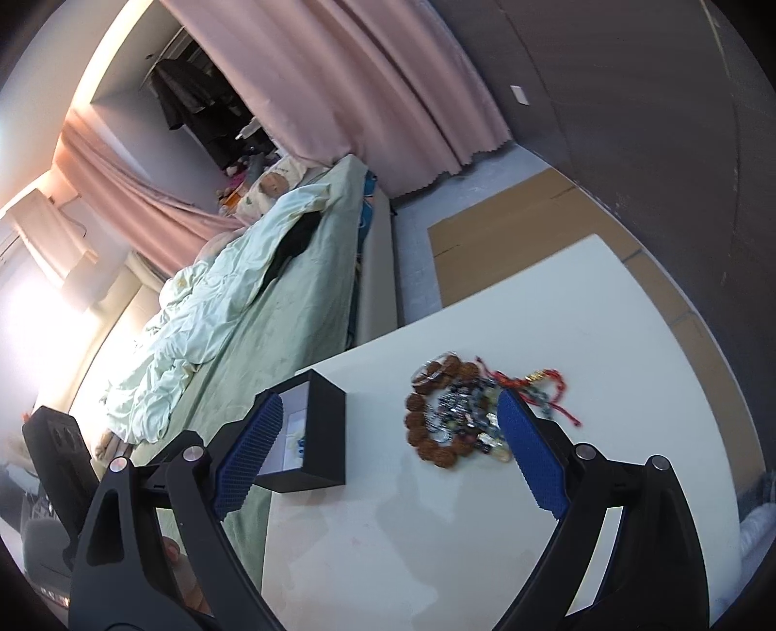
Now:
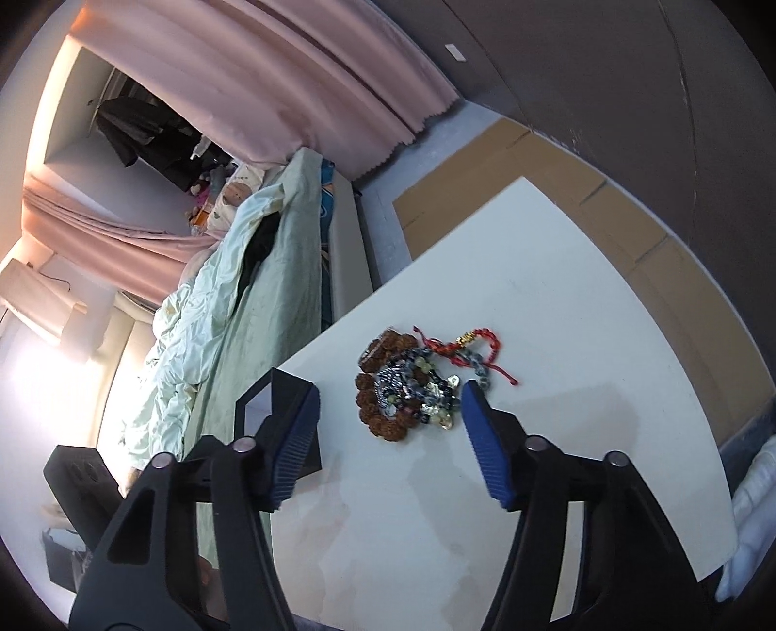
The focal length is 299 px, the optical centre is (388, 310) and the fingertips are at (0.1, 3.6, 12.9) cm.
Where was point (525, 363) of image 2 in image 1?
[587, 407]
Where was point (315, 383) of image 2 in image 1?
[349, 394]
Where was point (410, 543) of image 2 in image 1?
[442, 572]
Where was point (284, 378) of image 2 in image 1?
[320, 381]
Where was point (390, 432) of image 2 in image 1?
[443, 458]
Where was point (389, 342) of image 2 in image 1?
[453, 368]
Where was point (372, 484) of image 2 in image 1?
[407, 508]
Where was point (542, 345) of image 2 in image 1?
[604, 392]
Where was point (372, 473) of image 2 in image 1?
[409, 497]
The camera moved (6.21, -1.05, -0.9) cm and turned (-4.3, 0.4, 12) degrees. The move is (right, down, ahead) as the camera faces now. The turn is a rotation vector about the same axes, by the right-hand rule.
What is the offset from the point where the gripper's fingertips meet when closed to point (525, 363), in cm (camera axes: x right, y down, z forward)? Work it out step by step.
Same point in image 1: (587, 407)
Lens distortion: too large to triangulate
Depth by eye ≈ 19.5 cm
Right of the camera ≈ 9.8 cm
Down from the camera ≈ 3.7 cm
From the fingertips = (right, down, depth) - fingertips = (9.8, 3.7, 19.5) - (0.1, 3.6, 12.9) = (9.7, 0.1, 6.6) cm
If I closed now, would that point be between the fingertips? no
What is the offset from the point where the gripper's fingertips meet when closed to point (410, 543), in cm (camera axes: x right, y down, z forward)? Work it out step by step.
Same point in image 1: (442, 572)
Lens distortion: too large to triangulate
Depth by eye ≈ 18.3 cm
Right of the camera ≈ 1.7 cm
Down from the camera ≈ 18.4 cm
From the fingertips = (right, down, depth) - fingertips = (1.7, 18.4, 18.3) - (0.1, 3.6, 12.9) = (1.6, 14.8, 5.4) cm
If I closed now, would that point be between the fingertips? no
